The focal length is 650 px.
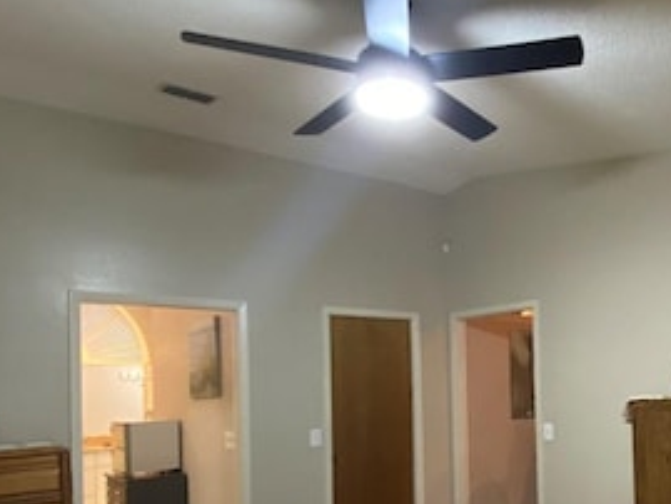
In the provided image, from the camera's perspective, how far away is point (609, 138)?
3.65m

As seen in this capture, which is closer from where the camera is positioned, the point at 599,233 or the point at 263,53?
the point at 263,53

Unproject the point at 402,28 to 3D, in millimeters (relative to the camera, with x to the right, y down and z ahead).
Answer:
(249, -688, 2239)

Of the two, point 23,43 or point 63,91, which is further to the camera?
point 63,91

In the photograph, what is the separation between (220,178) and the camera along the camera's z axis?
14.9ft

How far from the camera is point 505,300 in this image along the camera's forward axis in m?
4.66

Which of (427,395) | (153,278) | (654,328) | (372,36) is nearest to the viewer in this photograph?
(372,36)

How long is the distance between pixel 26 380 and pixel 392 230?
2.57 m

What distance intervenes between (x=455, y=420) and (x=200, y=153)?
2659 mm

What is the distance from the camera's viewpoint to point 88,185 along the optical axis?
164 inches

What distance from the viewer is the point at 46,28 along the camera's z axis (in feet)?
10.3

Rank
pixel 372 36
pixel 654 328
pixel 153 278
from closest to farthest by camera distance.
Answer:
pixel 372 36, pixel 654 328, pixel 153 278

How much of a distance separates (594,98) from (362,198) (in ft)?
7.21

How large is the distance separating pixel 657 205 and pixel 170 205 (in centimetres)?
293

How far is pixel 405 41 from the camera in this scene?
228cm

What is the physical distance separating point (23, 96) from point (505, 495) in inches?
173

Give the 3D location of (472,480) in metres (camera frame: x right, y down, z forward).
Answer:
(1.16, 1.93, 5.15)

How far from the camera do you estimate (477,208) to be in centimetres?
501

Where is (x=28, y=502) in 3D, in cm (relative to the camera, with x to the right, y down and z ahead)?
(-140, 122, 334)

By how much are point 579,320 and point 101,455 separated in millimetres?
4864

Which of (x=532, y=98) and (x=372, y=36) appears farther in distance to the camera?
(x=532, y=98)

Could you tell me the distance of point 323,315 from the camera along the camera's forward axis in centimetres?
473

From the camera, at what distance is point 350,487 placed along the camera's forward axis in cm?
462
